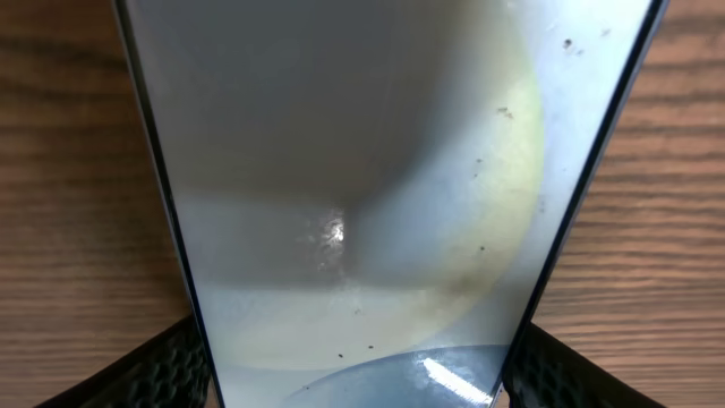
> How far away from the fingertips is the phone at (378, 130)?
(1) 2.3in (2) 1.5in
1
